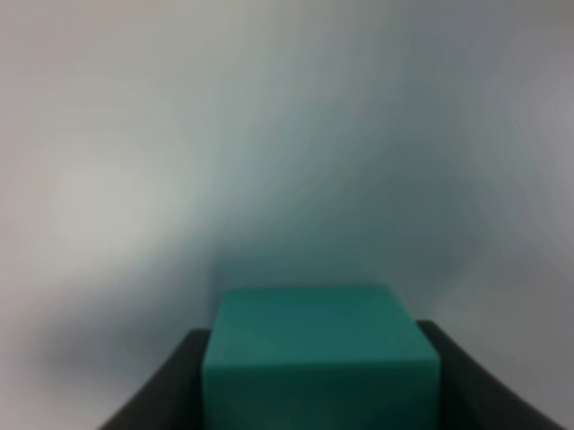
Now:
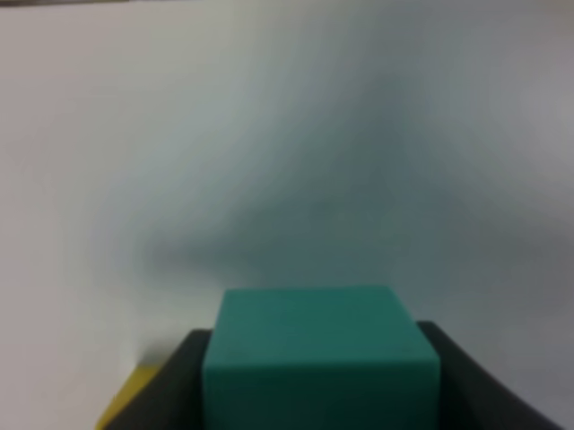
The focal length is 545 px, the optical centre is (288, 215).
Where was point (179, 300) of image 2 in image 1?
out of view
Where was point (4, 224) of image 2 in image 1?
out of view
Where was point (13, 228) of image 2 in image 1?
out of view
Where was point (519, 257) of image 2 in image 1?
out of view
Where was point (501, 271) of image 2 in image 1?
out of view
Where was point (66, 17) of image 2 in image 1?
out of view
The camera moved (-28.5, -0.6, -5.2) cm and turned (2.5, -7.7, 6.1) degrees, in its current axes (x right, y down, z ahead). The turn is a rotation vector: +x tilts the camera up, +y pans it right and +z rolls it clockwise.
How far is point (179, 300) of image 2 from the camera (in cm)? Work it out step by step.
Same point in image 1: out of view, so can't triangulate
Estimated depth ≈ 18.6 cm
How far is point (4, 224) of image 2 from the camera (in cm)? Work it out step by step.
Same point in image 1: out of view, so can't triangulate
Estimated depth ≈ 18.4 cm
